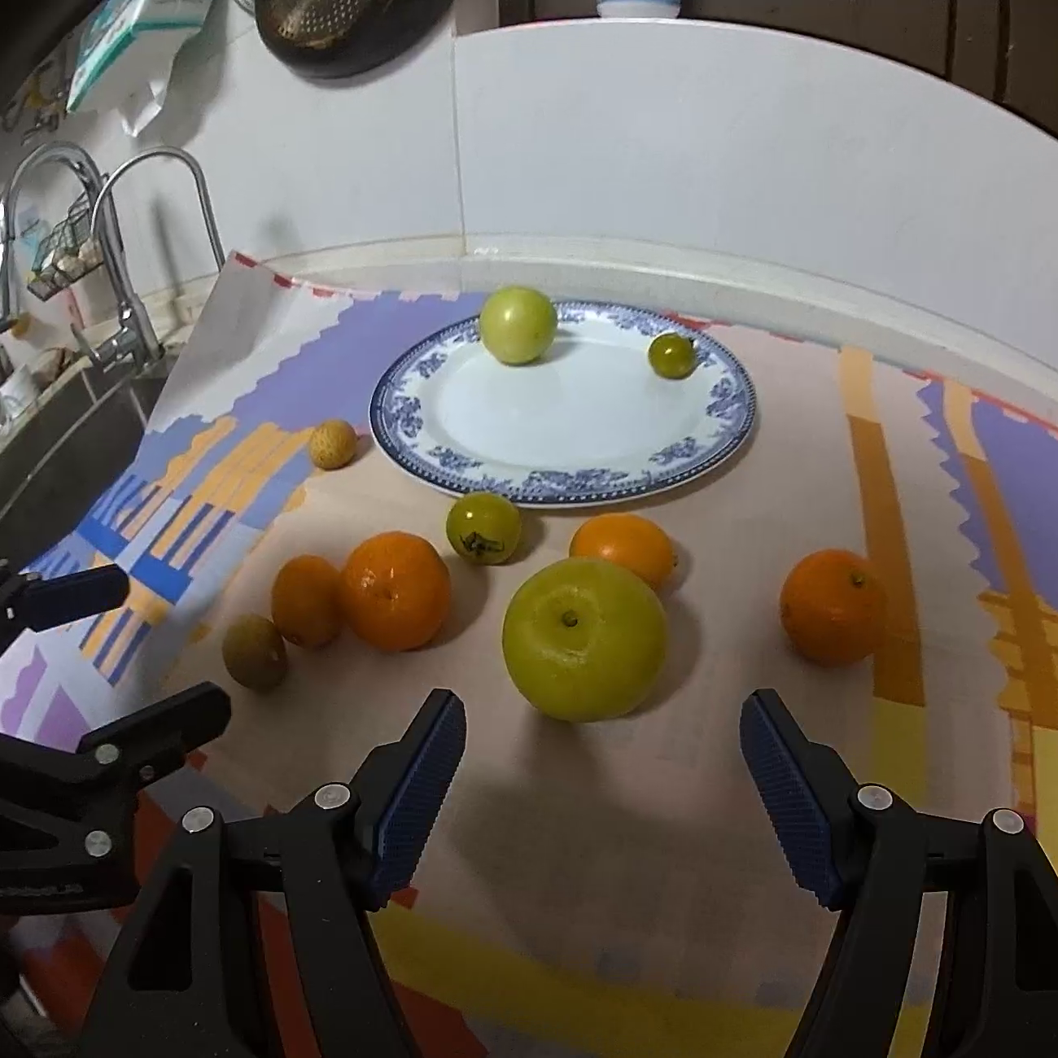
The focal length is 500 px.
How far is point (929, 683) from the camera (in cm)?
16.6
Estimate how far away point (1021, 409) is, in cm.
28.6
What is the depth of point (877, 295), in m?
0.291
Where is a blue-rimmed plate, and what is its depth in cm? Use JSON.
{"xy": [579, 427], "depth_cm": 25.6}
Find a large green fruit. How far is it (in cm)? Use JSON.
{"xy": [584, 637], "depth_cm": 13.1}
